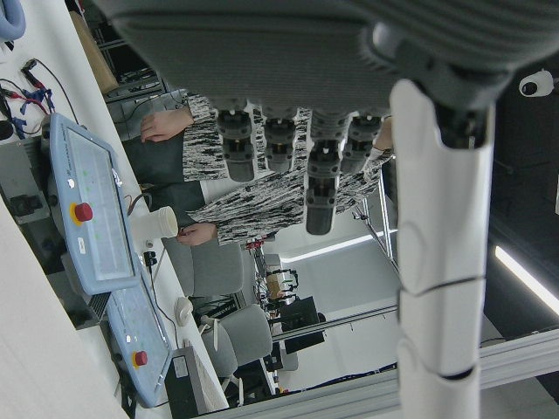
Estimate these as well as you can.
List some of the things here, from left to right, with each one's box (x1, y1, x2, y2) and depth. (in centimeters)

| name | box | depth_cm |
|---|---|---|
| light blue control panel | [49, 113, 141, 295] | 69.9 |
| light blue control panel | [107, 280, 172, 408] | 89.5 |
| gray office chair | [162, 237, 254, 297] | 206.9 |
| white computer mouse | [175, 297, 193, 326] | 130.4 |
| gray office chair | [202, 305, 273, 378] | 254.5 |

